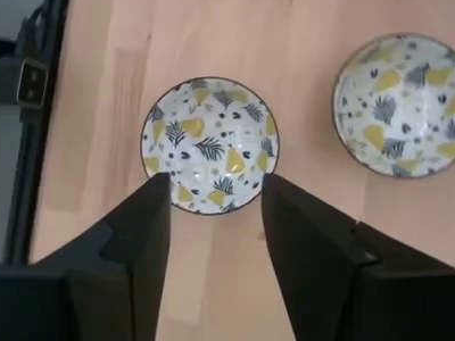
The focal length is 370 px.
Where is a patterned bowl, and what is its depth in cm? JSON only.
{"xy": [406, 101], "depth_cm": 35.5}
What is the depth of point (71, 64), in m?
0.41
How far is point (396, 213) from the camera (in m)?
0.37
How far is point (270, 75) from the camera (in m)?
0.38
